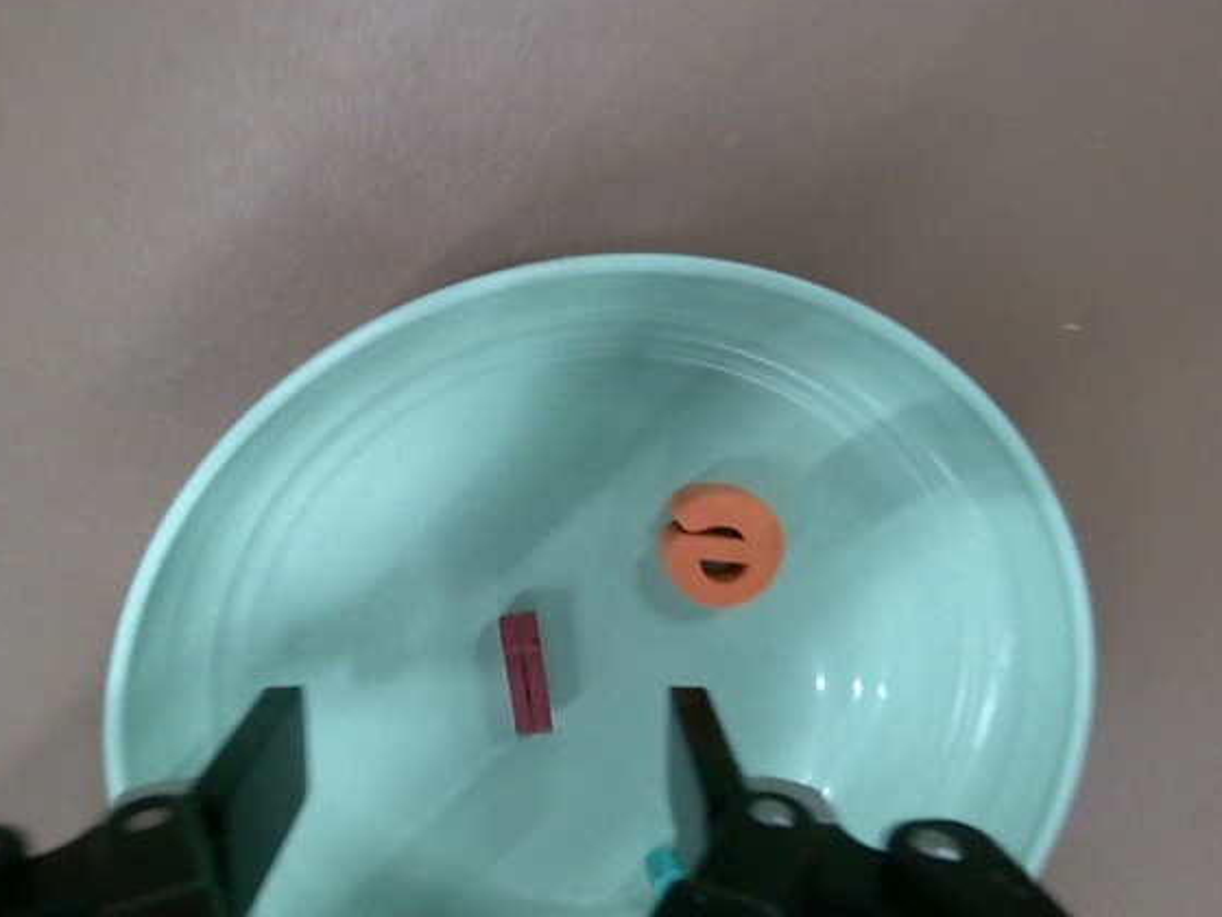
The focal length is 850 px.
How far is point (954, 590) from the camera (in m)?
0.179
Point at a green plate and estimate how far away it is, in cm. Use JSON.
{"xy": [380, 459], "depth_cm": 16.7}
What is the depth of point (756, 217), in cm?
17.4
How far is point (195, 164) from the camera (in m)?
0.163
